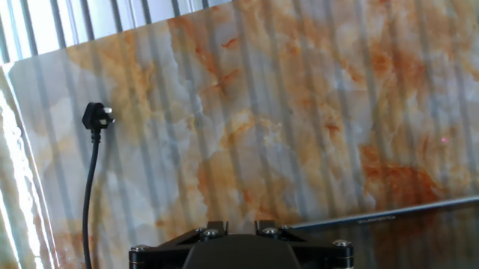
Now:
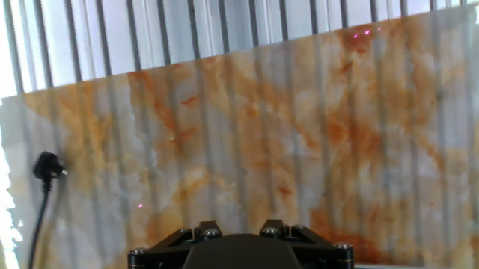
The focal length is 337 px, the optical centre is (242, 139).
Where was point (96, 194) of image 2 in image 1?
[145, 144]
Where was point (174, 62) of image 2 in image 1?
[212, 5]
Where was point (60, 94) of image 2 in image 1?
[102, 46]
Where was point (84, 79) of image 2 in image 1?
[124, 29]
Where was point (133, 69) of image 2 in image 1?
[172, 15]
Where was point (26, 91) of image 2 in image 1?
[68, 45]
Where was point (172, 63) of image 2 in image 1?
[210, 6]
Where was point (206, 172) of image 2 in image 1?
[251, 115]
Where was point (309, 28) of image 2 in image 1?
out of view
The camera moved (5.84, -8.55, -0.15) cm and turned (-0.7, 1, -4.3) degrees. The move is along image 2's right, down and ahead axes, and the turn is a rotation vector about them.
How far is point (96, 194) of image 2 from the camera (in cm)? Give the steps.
In image 1: (145, 144)
Lens distortion: small
With the camera's turn undone = (145, 144) rotated by (0.7, -1, 4.3) degrees = (139, 132)
Shift in y = 132 - 194 = -62 px
Pixels from centre = 132 - 139 = -7 px
Depth = (focal length * move down - pixels from centre * move ahead) / shift = (337 * (-8.55) - (-7) * (-0.15)) / (-62) = (-2881.35 - 1.05) / (-62) = -2882.4 / (-62) = 46.5 cm
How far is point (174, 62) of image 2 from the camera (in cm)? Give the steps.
In image 1: (212, 5)
Lens distortion: small
With the camera's turn undone = (212, 5) rotated by (0.7, -1, 4.3) degrees = (216, -2)
Shift in y = -2 - 62 = -64 px
Pixels from centre = -2 - 139 = -141 px
Depth = (focal length * move down - pixels from centre * move ahead) / shift = (337 * (-8.55) - (-141) * (-0.15)) / (-64) = (-2881.35 - 21.15) / (-64) = -2902.5 / (-64) = 45.4 cm
